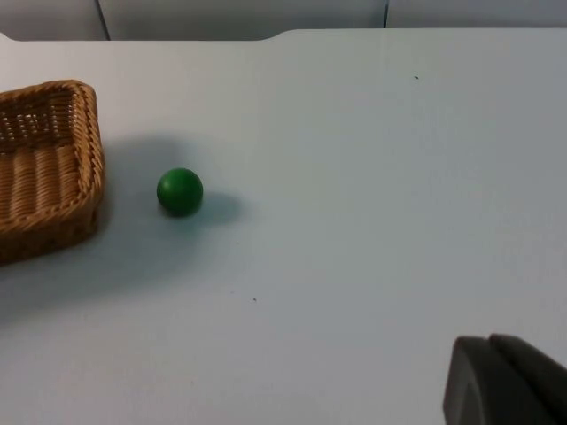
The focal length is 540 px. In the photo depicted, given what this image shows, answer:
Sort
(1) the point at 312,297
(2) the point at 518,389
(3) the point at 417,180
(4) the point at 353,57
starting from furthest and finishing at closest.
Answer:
(4) the point at 353,57
(3) the point at 417,180
(1) the point at 312,297
(2) the point at 518,389

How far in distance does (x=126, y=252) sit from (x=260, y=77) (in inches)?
11.96

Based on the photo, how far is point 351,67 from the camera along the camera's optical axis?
27.24 inches

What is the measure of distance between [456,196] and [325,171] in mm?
133

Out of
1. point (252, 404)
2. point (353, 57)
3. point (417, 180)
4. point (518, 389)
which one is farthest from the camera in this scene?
point (353, 57)

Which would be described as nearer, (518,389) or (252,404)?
(518,389)

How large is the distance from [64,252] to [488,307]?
1.243ft

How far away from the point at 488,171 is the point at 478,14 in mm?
334

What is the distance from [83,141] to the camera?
0.52 m

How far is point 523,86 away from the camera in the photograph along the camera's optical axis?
0.65 metres

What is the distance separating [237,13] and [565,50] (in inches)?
17.50

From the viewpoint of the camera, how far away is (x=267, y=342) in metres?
0.43

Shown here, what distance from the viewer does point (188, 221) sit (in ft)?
1.72

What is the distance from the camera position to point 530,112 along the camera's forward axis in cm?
61.8

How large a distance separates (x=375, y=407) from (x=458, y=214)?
0.704ft

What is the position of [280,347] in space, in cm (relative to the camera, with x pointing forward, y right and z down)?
(43.1, -0.2, 9.6)

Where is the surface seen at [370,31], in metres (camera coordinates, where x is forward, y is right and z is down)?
(0.747, 0.121, -0.271)

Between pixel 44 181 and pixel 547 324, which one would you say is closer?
pixel 547 324

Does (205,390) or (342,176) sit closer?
(205,390)

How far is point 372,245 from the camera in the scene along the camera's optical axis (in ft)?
1.63

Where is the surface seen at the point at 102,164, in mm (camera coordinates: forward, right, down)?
(506, -168, -60)

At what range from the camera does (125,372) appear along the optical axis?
1.385 feet

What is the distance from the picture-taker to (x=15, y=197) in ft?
1.77
